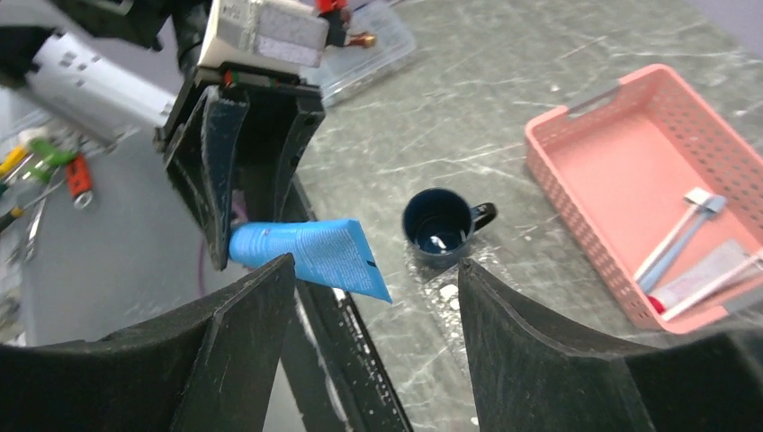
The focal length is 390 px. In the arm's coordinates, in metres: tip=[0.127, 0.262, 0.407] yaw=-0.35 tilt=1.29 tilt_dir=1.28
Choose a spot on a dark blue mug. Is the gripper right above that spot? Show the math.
Dark blue mug: pixel (444, 220)
Spot straight below the gripper: (392, 286)
Gap right in the image: about 0.009 m
Gap up in the image: about 0.171 m
Image right, in the arm's axes = (cos(yaw), sin(yaw)) = (cos(-0.35), sin(-0.35)) = (0.939, -0.343)
Image up, in the arm's axes = (-sin(yaw), cos(yaw)) = (0.343, 0.939)
Move = gap right * image right + gap up * image up = 0.009 * (0.939, -0.343) + 0.171 * (0.343, 0.939) = (0.067, 0.157) m
Target = tip + move = (0.127, 0.262) + (0.067, 0.157) = (0.194, 0.419) m
Distance to move = sqrt(0.067^2 + 0.157^2) = 0.171 m
Lined up (within 0.02 m)? 0.171 >= 0.02, so no
